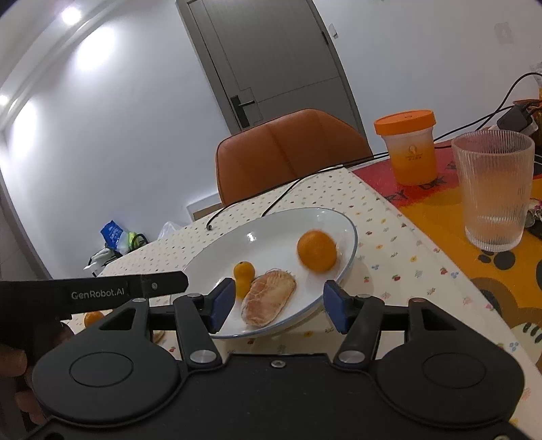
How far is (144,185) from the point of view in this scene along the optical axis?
1733 mm

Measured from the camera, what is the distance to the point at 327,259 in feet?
0.760

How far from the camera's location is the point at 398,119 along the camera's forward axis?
32.4cm

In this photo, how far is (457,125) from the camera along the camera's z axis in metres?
0.693

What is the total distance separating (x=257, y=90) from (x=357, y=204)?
147.8cm

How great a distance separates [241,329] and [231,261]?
12.1 centimetres

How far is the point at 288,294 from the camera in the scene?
230 mm

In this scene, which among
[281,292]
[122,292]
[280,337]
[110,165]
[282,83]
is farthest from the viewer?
[110,165]

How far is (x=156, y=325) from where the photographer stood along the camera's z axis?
0.083 meters

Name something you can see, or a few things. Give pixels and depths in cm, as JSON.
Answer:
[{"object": "large orange", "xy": [318, 250], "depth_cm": 23.2}, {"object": "white plate", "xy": [348, 227], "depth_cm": 24.3}]

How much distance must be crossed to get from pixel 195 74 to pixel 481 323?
186.6 centimetres

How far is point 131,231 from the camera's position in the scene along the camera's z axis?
6.128 ft

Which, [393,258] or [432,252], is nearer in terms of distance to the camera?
[432,252]

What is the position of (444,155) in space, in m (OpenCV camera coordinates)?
(0.325, -0.134, 0.406)

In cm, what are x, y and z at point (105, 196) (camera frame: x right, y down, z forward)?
(-143.3, -23.0, 173.5)

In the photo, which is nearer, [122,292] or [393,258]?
[122,292]

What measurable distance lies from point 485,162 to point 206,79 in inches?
69.07

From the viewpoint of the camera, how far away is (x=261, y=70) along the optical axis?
1.474 m
